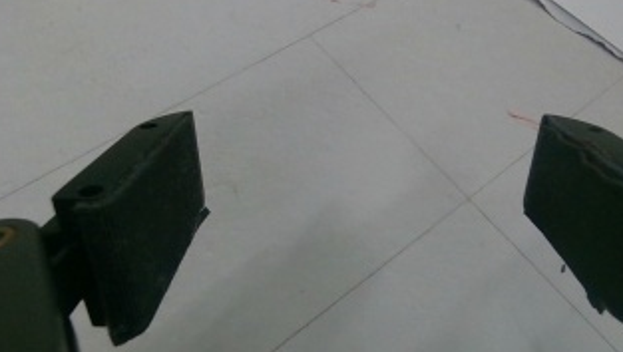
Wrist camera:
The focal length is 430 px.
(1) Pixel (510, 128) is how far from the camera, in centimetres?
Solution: 15.5
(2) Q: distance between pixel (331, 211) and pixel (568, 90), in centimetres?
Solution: 10.6
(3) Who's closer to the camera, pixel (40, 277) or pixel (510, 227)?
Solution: pixel (40, 277)
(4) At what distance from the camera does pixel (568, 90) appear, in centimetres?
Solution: 16.2
